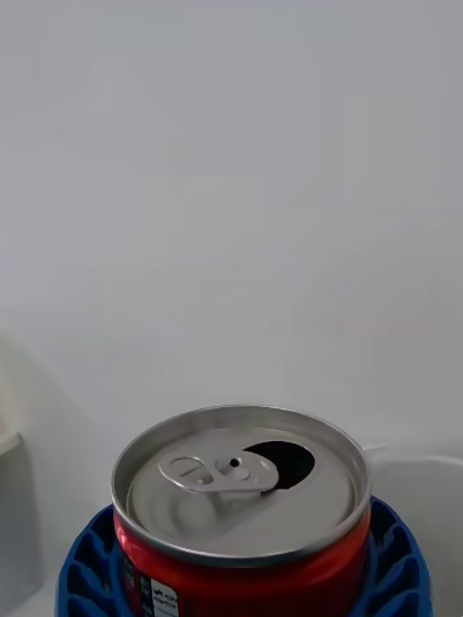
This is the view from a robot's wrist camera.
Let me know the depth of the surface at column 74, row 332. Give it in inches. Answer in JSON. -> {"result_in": 26.5}
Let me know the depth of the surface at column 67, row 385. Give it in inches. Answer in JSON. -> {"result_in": 28.3}
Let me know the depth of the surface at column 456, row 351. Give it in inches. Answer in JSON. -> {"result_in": 14.9}
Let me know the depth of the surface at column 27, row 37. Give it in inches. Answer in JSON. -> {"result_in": 22.5}
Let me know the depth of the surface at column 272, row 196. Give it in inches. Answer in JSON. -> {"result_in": 17.3}
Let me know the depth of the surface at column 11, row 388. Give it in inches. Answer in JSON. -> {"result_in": 32.0}
